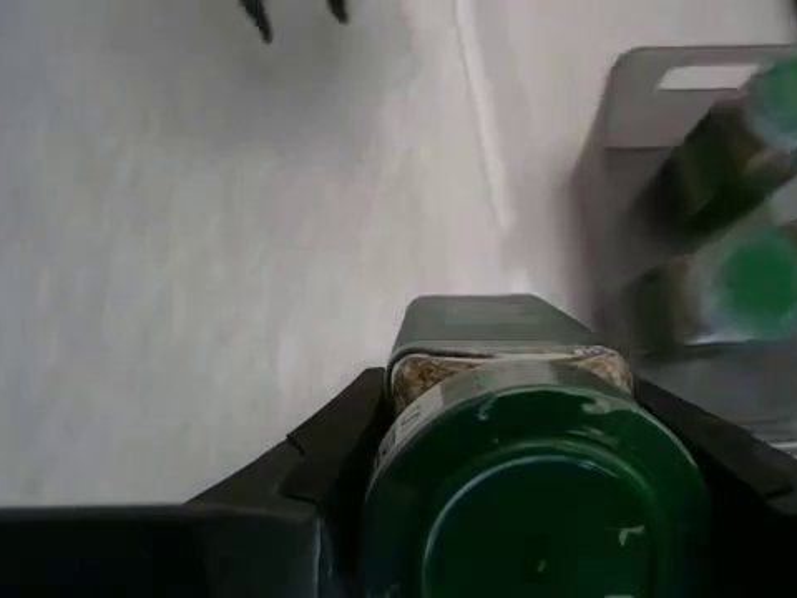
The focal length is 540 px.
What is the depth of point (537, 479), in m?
0.066
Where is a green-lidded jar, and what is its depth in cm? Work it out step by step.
Location: (538, 495)
Edges: (372, 479), (701, 479)
Size in pixels = 701 - 372 = 329 px
Physical size ~ 4.2 cm
Depth = focal length * physical size / size in pixels = 540 * 4.2 / 329 = 6.9 cm
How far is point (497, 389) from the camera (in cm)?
6.8
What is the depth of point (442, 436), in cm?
6.7
